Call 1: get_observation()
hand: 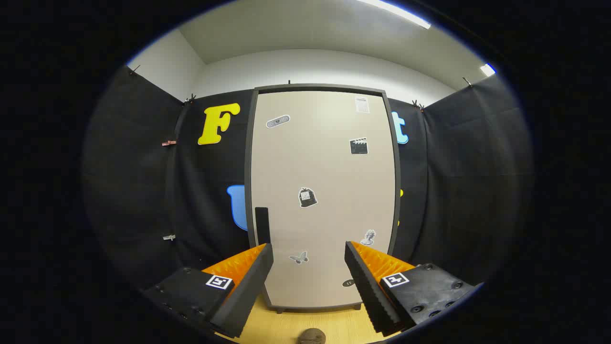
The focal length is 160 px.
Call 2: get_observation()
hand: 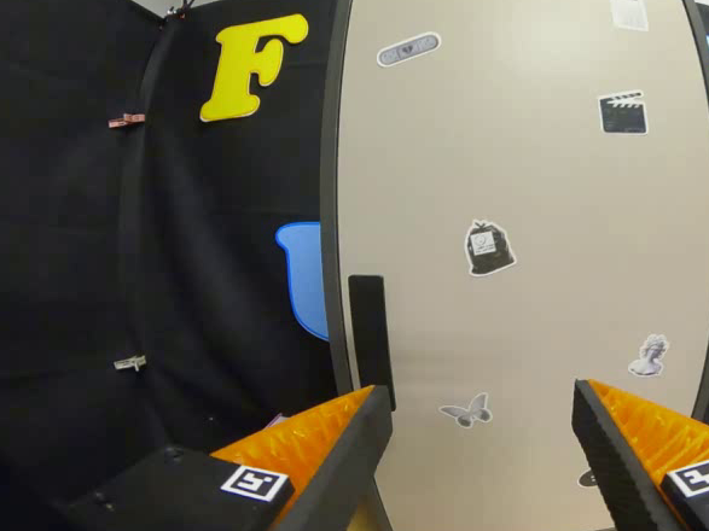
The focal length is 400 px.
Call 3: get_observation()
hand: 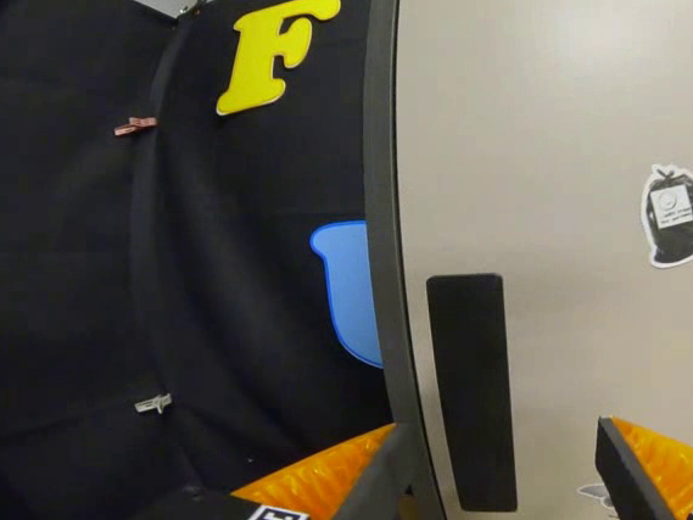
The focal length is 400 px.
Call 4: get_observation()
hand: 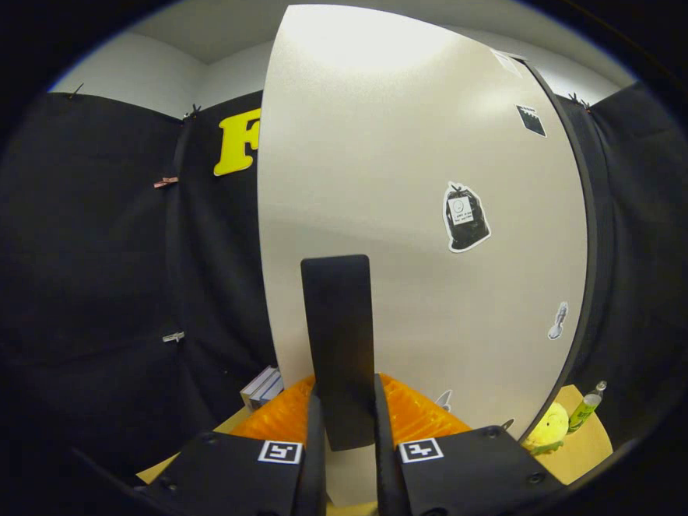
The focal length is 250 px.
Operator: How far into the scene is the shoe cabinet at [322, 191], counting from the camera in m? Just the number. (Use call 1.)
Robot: 0.33
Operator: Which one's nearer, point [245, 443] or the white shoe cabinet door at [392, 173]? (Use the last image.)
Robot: point [245, 443]
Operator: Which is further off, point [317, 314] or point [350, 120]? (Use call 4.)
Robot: point [350, 120]
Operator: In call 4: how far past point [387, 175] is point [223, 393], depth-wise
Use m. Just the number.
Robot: 0.67
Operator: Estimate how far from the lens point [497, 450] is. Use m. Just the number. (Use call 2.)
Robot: 0.33
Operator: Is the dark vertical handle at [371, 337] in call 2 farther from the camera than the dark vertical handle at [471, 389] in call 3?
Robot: Yes
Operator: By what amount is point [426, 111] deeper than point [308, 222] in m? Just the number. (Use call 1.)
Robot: 0.49
